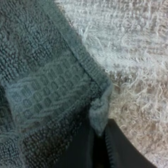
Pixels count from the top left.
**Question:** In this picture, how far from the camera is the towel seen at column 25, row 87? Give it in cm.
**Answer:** approx. 14 cm

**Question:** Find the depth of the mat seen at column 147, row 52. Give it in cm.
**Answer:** approx. 13 cm

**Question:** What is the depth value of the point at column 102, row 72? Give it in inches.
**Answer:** approx. 5 in

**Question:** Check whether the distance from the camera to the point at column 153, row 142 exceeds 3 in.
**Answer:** yes

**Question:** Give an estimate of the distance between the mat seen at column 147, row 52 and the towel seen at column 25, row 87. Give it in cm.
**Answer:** approx. 8 cm

